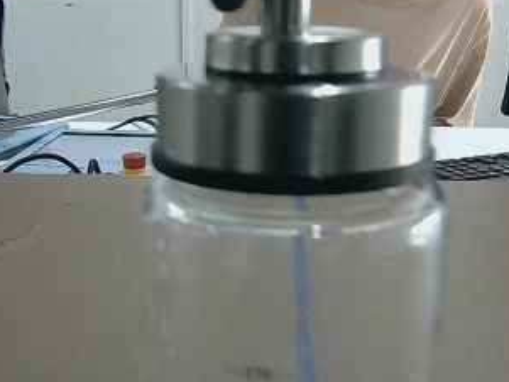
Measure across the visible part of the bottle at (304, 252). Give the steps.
Actual span ≈ 5.0 cm
Edge pixels: (147, 252), (440, 252)
Span in the image = 440 − 147 = 293 px
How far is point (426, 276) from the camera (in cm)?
12.3
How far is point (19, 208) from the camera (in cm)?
57.9
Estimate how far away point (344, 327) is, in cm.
12.3
